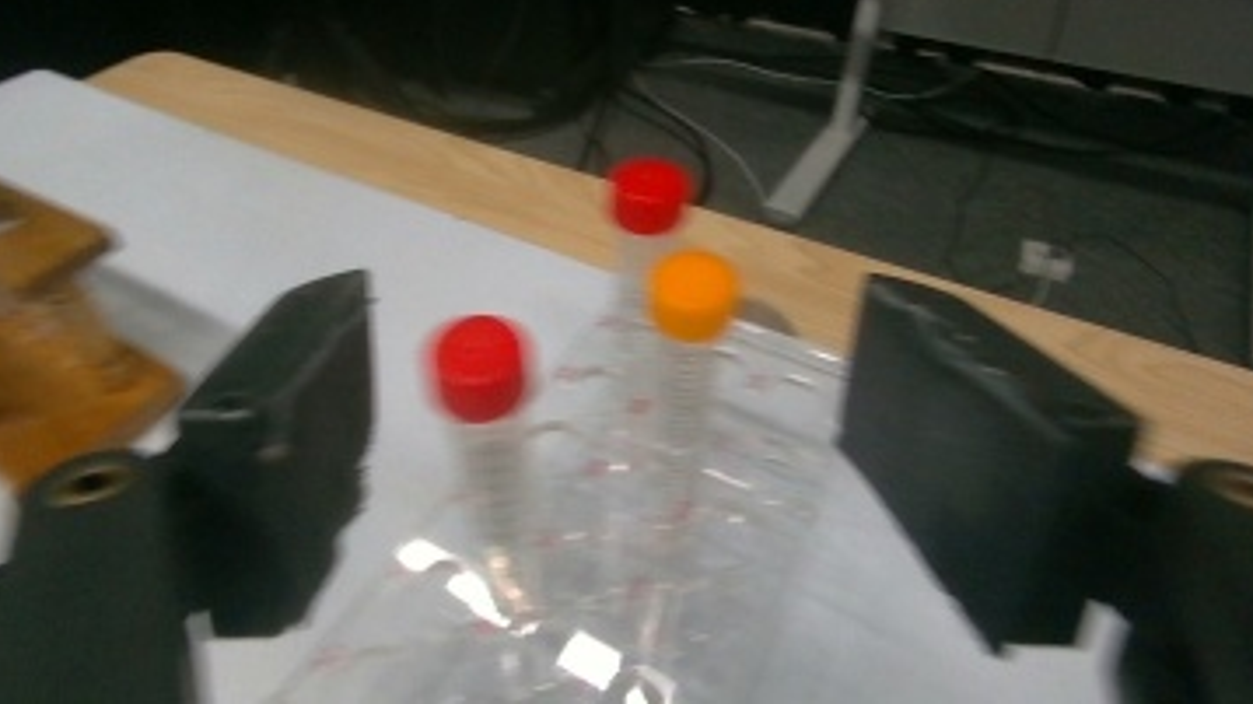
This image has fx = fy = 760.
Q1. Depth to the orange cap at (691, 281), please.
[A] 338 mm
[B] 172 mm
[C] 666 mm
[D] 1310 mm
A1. B

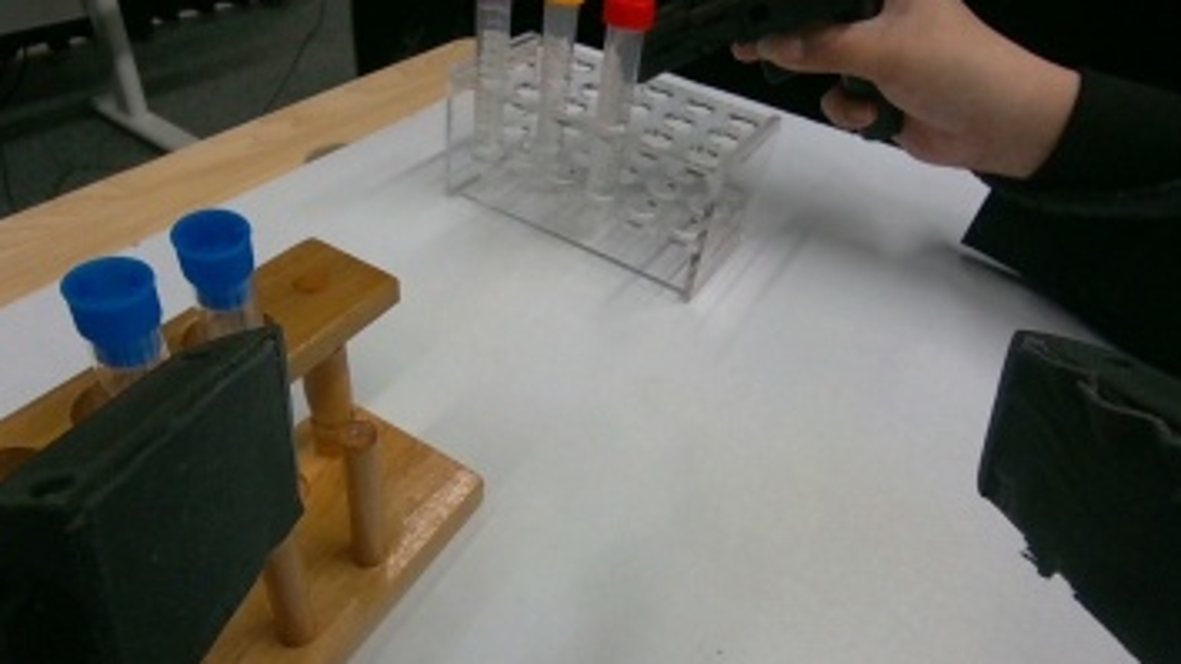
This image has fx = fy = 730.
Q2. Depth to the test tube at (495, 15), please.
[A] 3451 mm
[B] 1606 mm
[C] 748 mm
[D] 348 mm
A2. D

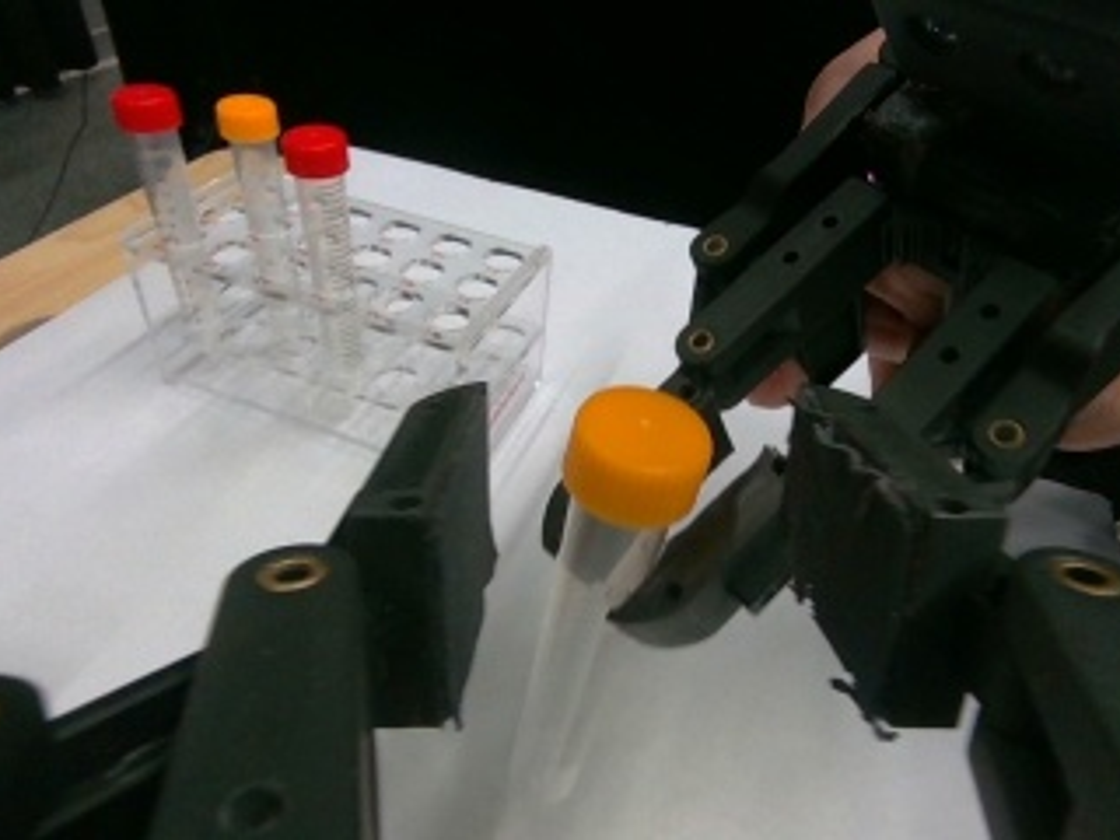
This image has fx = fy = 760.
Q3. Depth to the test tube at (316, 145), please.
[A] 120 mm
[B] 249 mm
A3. B

